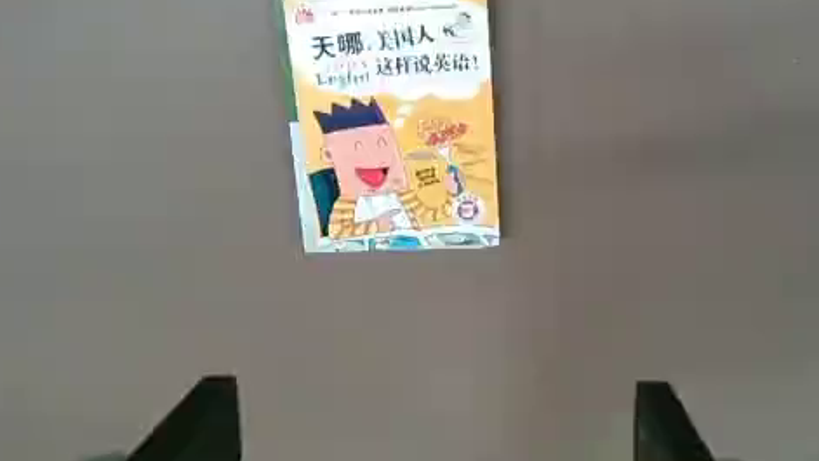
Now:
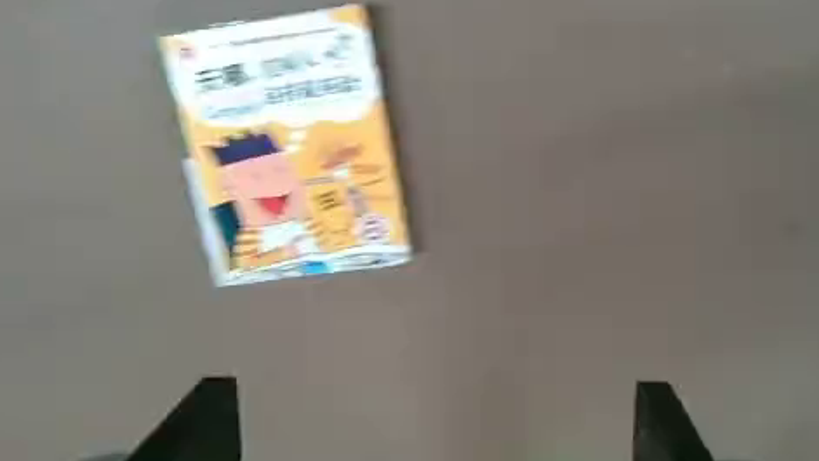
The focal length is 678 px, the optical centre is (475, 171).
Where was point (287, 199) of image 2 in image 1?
[387, 171]
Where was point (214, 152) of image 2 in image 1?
[321, 118]
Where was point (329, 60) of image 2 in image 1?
[445, 36]
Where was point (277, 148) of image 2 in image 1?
[383, 120]
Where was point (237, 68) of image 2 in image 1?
[353, 37]
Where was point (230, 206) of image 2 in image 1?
[330, 173]
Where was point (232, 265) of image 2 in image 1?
[324, 232]
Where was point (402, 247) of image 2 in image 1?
[493, 230]
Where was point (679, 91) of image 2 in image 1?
[785, 101]
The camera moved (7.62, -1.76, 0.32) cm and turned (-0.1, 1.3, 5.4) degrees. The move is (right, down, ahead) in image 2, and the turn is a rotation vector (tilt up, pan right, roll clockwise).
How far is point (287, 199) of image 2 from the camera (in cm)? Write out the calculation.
Match in image 1: (387, 171)
Lens distortion: small
Corrected for the turn = (387, 171) rotated by (0.1, -1.3, -5.4) degrees = (372, 179)
Disparity in x = 372 - 287 = 85 px
Pixels from centre = 372 - 475 = -103 px
Depth = (focal length · move right - pixels from centre · move ahead) / disparity = (678 · 7.62 - (-103) · 0.32) / 85 = (5166.36 - (-32.96)) / 85 = 5199.32 / 85 = 61.2 cm
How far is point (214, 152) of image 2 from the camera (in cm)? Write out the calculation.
Match in image 1: (321, 118)
Lens distortion: small
Corrected for the turn = (321, 118) rotated by (0.1, -1.3, -5.4) degrees = (300, 132)
Disparity in x = 300 - 214 = 86 px
Pixels from centre = 300 - 475 = -175 px
Depth = (focal length · move right - pixels from centre · move ahead) / disparity = (678 · 7.62 - (-175) · 0.32) / 86 = (5166.36 - (-56)) / 86 = 5222.36 / 86 = 60.7 cm
